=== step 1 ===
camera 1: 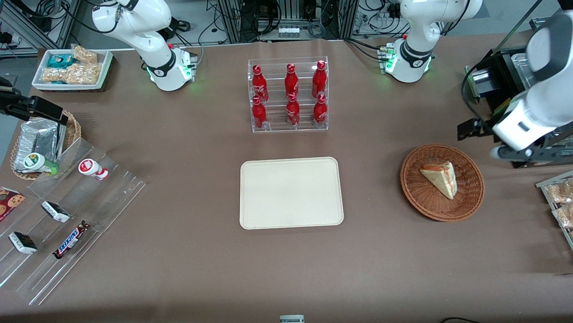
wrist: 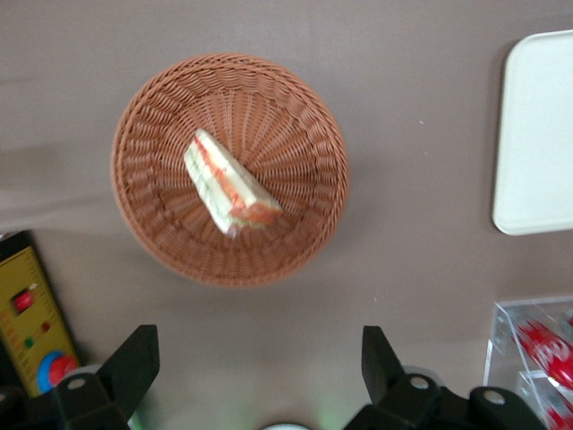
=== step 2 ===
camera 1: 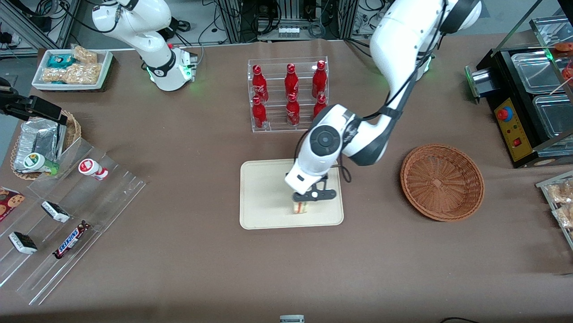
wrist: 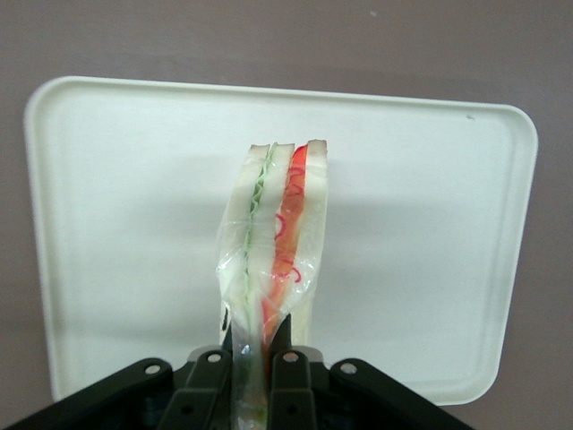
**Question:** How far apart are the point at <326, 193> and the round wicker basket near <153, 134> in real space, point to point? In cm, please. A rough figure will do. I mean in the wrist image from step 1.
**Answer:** approximately 23 cm

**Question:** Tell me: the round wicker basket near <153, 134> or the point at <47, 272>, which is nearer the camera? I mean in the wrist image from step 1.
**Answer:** the round wicker basket near <153, 134>

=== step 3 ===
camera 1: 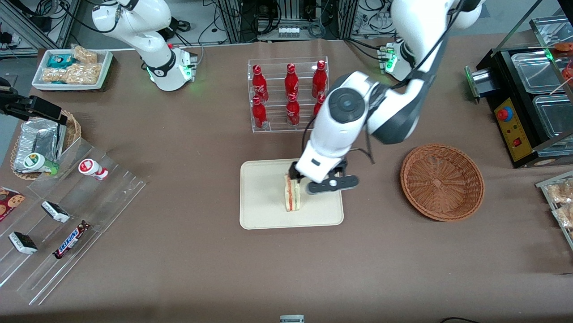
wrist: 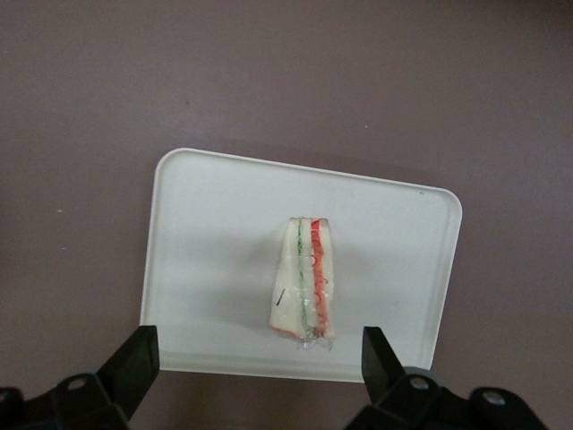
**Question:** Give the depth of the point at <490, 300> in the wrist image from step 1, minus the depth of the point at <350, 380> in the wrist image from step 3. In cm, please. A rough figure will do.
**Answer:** 10 cm

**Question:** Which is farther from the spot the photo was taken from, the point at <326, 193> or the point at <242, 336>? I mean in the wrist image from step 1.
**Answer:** the point at <242, 336>

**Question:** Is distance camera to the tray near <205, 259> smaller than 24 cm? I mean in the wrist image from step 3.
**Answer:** no

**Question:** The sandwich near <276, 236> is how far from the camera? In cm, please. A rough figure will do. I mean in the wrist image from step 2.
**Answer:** approximately 15 cm

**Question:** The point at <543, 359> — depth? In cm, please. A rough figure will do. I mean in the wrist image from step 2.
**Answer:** approximately 33 cm

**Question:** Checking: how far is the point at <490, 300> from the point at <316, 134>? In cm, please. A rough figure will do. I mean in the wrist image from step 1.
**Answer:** approximately 39 cm

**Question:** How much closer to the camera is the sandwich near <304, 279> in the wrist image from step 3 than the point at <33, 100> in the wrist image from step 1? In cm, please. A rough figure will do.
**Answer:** 7 cm

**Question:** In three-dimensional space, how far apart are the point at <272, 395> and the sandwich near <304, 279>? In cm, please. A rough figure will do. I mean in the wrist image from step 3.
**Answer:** approximately 18 cm

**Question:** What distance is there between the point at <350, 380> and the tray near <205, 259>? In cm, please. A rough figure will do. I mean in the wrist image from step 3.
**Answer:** approximately 25 cm

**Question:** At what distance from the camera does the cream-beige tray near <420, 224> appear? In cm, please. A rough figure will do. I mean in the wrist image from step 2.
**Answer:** approximately 29 cm

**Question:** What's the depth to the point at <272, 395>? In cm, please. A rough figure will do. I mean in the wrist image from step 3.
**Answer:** approximately 45 cm

